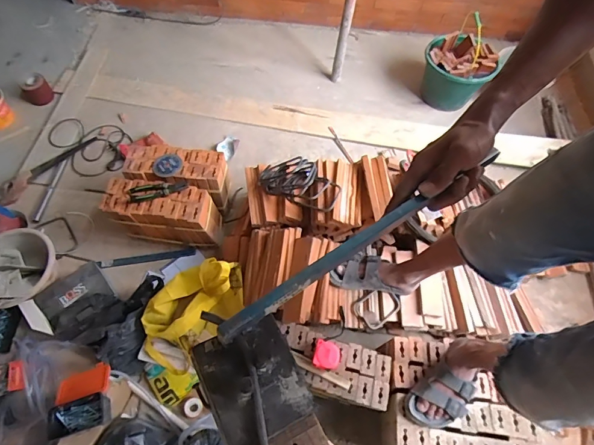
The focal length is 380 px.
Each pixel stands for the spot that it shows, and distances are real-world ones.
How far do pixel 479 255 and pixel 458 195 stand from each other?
14.91 inches

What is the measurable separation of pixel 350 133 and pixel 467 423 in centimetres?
114.0

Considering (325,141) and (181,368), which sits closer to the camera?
(181,368)

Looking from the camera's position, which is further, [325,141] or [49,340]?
[325,141]

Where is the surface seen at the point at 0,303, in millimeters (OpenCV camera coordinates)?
(-854, 233, 1069)

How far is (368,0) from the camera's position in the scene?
1.811 m

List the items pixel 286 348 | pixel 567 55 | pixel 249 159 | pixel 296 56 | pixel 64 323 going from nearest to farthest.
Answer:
pixel 286 348 → pixel 567 55 → pixel 64 323 → pixel 249 159 → pixel 296 56

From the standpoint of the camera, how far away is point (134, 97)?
1.699 meters

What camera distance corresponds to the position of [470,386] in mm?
979

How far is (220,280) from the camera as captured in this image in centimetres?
114.5

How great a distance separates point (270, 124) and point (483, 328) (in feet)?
3.683

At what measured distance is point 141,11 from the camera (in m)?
1.941

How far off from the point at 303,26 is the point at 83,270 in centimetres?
161.2

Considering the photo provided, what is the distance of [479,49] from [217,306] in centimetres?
143.1

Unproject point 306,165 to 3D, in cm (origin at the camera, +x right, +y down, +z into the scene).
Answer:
(2.8, -17.8, 118.8)

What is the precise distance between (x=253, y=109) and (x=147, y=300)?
0.973 m

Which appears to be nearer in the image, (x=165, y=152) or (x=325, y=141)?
(x=165, y=152)

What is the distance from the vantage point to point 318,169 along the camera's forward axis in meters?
1.195

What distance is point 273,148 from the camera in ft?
5.286

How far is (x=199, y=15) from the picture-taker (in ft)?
6.407

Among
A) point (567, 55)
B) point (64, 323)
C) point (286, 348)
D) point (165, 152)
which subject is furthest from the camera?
point (165, 152)

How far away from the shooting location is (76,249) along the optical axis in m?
1.333

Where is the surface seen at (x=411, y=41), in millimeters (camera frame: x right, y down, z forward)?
(566, -901, 1890)
